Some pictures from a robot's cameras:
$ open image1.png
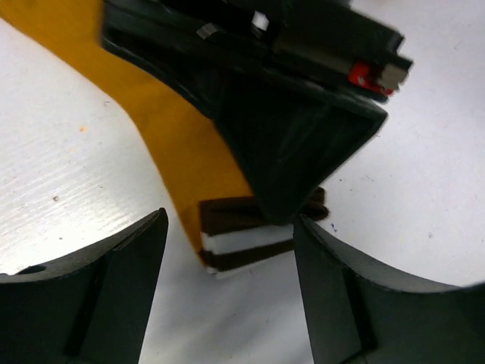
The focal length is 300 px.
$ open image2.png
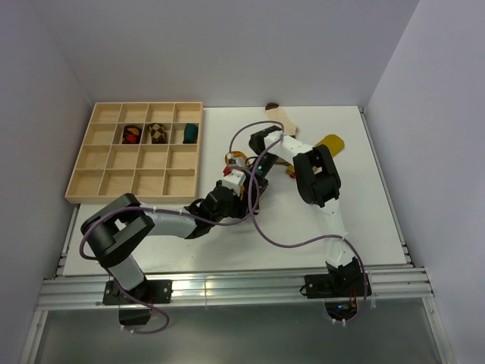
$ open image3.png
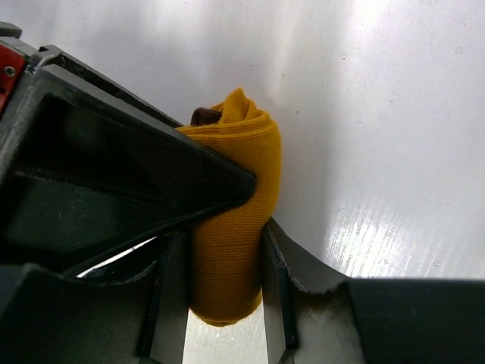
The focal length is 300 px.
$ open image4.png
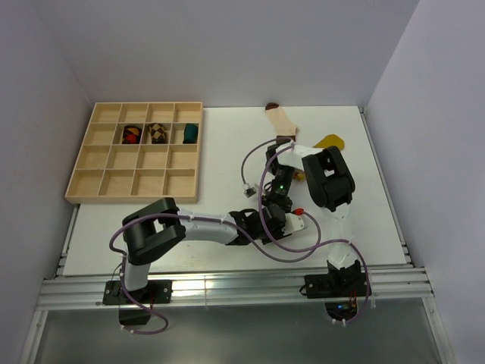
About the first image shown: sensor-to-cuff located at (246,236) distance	6.6in
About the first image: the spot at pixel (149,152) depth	7.2in
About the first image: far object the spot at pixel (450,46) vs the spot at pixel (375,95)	The spot at pixel (450,46)
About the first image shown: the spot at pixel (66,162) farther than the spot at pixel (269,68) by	3.0in
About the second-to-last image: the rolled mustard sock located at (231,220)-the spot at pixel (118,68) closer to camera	The rolled mustard sock located at (231,220)
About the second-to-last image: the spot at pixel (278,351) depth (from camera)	3.1in
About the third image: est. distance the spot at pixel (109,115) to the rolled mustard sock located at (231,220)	2.4in
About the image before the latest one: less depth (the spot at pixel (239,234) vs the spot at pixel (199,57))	The spot at pixel (239,234)
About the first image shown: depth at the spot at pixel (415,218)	8.3in
